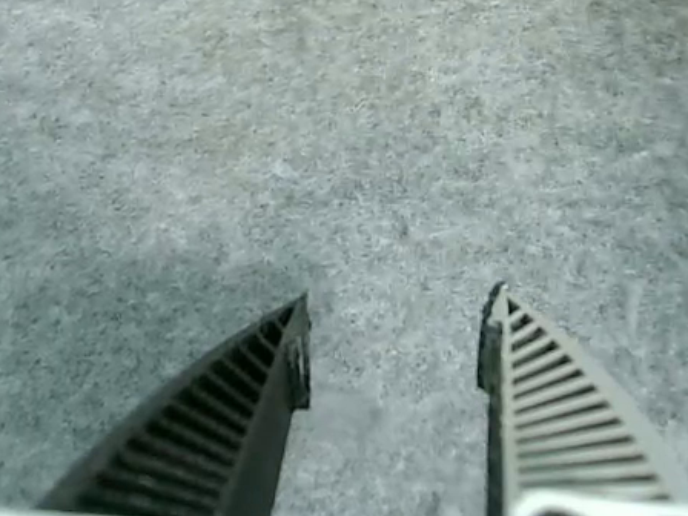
Give the depth of the spot at [326, 120] relative to the camera. (in inches)
Answer:
Its depth is about 8.9 inches.
In the actual world, the spot at [125, 338] is how far from the spot at [685, 423]? (in inches)
Answer:
Around 5.9 inches, point to point.
Checking: how far is the spot at [685, 423] from my camera right now? (in inches)
Answer:
That's 7.0 inches.
